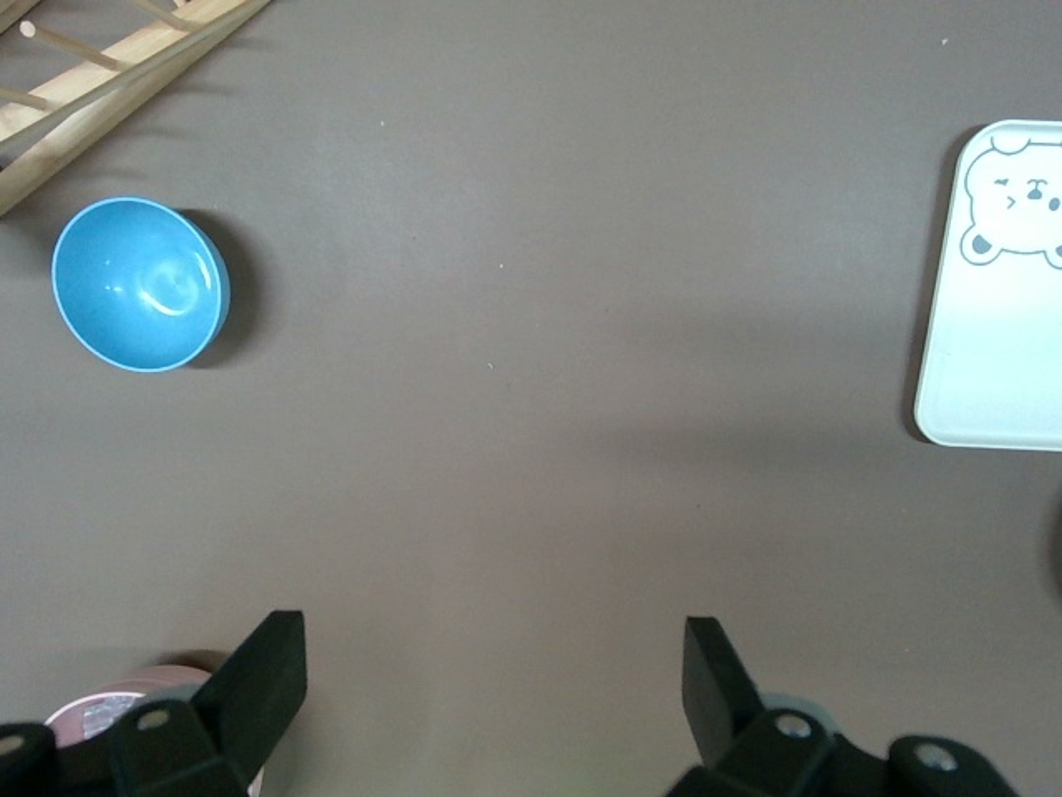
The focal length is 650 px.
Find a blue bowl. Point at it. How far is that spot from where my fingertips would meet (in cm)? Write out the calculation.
Where the fingertips would meet: at (495, 649), depth ≈ 16.4 cm
Blue bowl: at (138, 274), depth ≈ 53.2 cm
Ahead = object depth - fingertip depth = 53.2 - 16.4 = 36.8 cm
Right of the fingertips ≈ -32.1 cm
Down from the fingertips ≈ -17.1 cm
Total distance = √(ahead² + right² + down²) = √(36.8² + (-32.1)² + (-17.1)²) = 51.7 cm
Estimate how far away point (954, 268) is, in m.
0.54
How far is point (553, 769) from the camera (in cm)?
64.6
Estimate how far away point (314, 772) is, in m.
0.65
